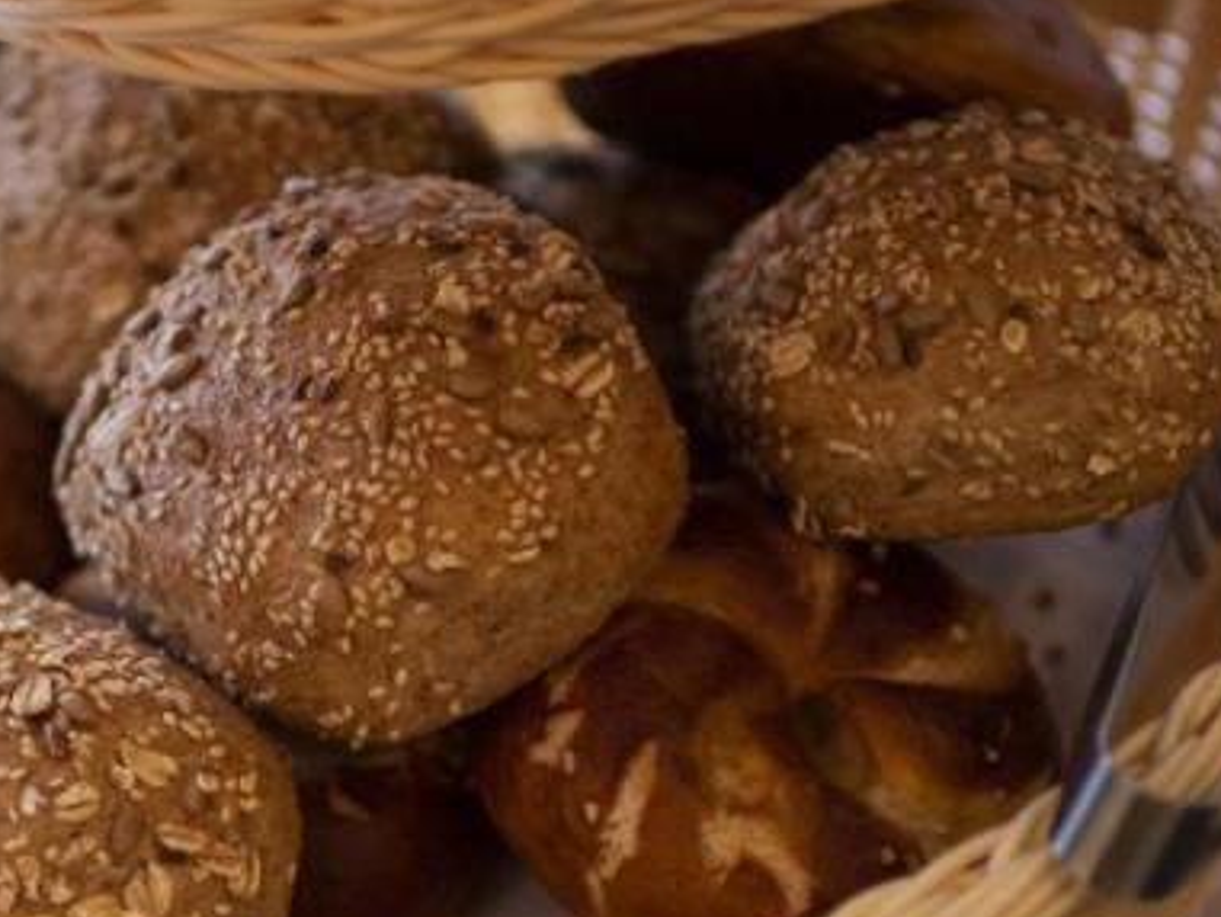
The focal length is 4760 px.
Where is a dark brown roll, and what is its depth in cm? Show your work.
Pixel: (373, 453)
Opposite edges: (68, 517), (661, 395)
Span in pixels = √((661 − 68)² + (517 − 395)²) = 605 px
Real span ≈ 9.0 cm
Depth = focal length × real span ÷ span in pixels = 4760 × 9.0 ÷ 605 = 70.8 cm
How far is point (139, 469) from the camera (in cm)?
73.0
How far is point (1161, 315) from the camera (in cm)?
70.8
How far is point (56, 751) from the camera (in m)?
0.700
